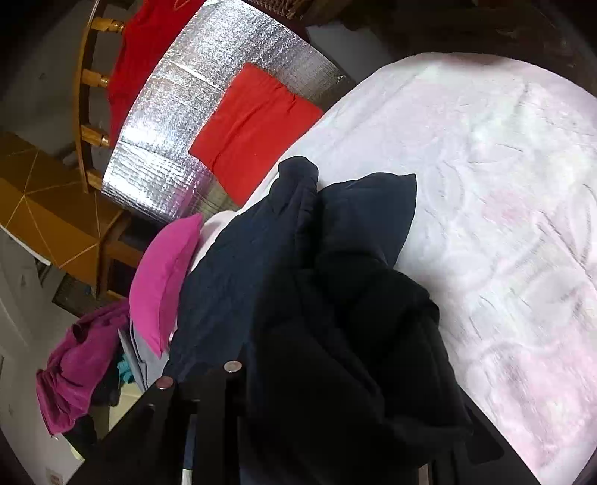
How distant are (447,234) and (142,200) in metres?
1.08

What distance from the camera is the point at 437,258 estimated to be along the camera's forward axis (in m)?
0.15

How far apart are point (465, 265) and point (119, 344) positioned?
3.269 feet

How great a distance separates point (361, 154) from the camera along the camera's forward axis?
0.911ft

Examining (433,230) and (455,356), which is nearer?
(455,356)

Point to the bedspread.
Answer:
(503, 224)

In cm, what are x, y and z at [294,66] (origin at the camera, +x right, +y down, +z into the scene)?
(-2.3, -63.1, 54.2)

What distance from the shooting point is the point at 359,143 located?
292 mm

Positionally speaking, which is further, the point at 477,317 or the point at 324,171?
the point at 324,171

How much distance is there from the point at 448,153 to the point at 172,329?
68.9 centimetres

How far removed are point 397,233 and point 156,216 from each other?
1.04 m

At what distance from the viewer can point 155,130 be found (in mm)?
625

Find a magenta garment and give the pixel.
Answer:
[75,369]

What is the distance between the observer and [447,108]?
7.10 inches

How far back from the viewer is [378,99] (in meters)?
0.30

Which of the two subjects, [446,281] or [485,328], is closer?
[485,328]

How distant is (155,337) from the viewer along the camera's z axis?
0.48 m

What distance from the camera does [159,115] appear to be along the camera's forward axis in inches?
23.04

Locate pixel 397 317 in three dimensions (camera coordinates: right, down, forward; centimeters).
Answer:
(4.5, 2.6, 10.0)
